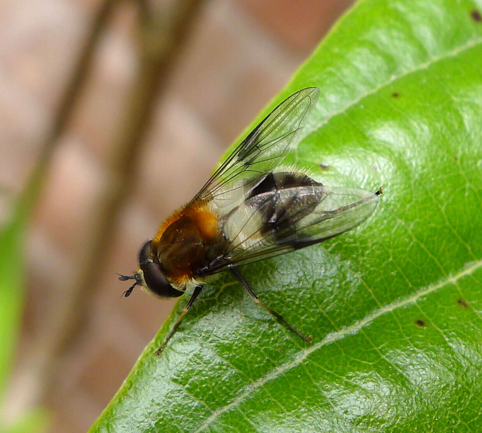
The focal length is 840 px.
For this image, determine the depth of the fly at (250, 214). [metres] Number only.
0.040
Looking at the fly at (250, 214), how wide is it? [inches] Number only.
0.4
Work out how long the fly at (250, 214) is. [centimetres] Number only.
1.3
